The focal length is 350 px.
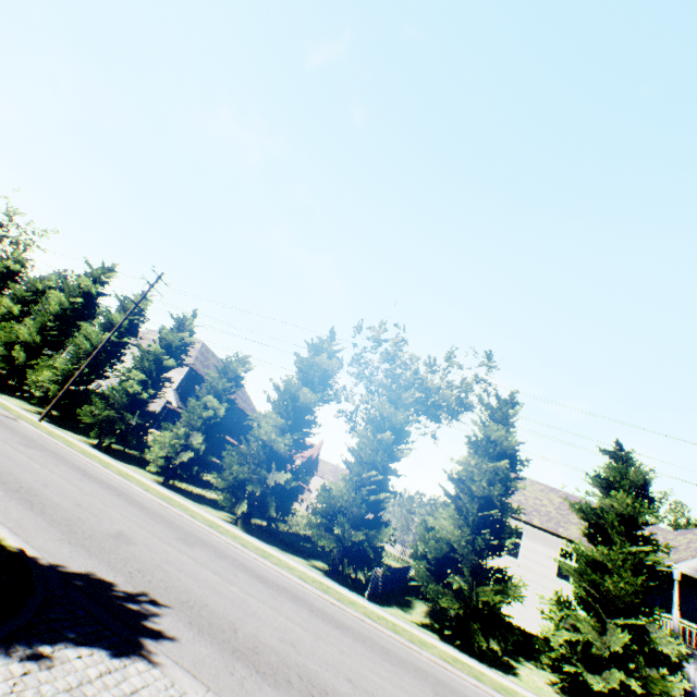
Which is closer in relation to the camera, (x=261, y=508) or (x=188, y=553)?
(x=188, y=553)

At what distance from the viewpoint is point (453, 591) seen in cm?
1481

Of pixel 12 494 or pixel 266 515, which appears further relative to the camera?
pixel 266 515

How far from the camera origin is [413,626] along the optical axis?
45.2ft

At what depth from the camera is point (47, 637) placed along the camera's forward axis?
3.96m

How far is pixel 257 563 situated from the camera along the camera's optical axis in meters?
12.4

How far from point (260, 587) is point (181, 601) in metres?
3.82

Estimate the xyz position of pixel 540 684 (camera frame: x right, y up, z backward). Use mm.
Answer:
(7433, -12992, -13477)

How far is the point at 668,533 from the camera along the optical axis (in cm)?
2661

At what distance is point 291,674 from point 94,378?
83.2 feet

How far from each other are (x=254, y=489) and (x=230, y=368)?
831 centimetres

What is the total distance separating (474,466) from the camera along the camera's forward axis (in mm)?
17203

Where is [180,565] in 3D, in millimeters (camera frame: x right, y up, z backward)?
(-4051, -5231, -8391)

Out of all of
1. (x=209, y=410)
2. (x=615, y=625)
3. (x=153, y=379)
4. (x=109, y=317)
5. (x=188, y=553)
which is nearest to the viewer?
(x=188, y=553)

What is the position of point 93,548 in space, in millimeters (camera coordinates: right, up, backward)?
(-5133, -4016, -7004)

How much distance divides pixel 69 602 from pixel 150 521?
22.9ft

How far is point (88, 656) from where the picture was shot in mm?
3982

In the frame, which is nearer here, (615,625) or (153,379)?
(615,625)

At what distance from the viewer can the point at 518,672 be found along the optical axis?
45.3 ft

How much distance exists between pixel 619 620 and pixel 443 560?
661cm

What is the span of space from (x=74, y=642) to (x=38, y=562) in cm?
218

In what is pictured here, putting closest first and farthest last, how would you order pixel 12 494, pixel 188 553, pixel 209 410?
1. pixel 12 494
2. pixel 188 553
3. pixel 209 410

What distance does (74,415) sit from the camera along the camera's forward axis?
80.2 ft
